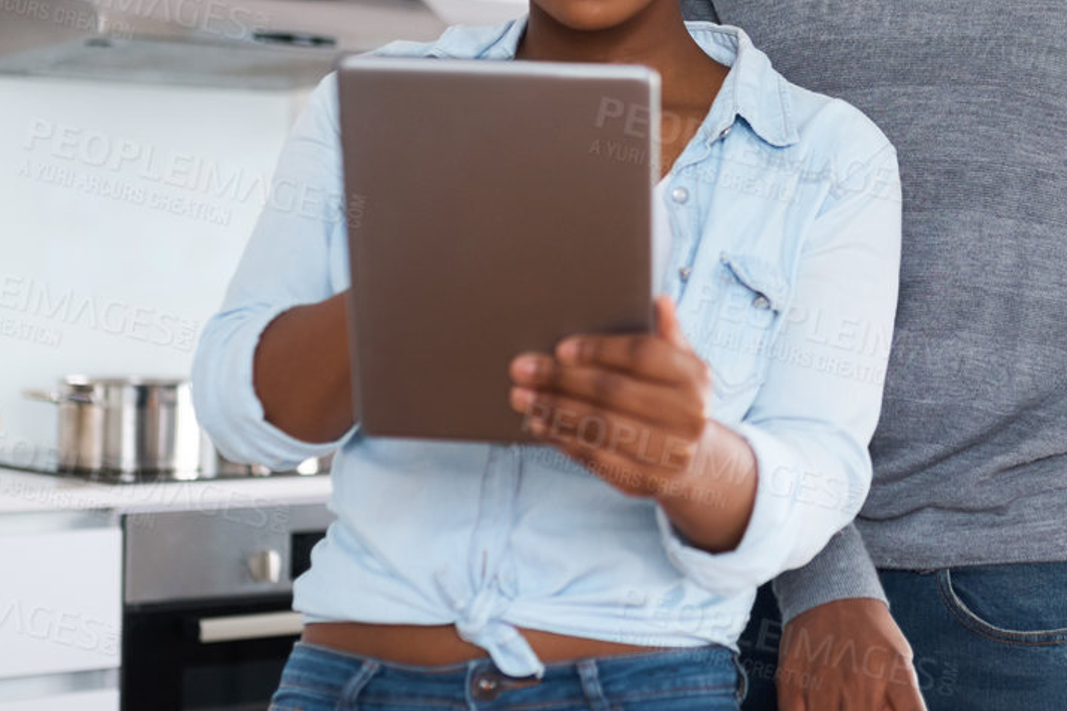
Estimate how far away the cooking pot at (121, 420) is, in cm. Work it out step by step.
Endpoints: (25, 397), (192, 403)
Physical span ≈ 24.4 cm
Span in the image = sqrt((192 - 25)^2 + (403 - 397)^2) = 167 px
Focal length ≈ 2150 px
Depth = focal length * physical span / span in the image = 2150 * 24.4 / 167 = 314.1 cm
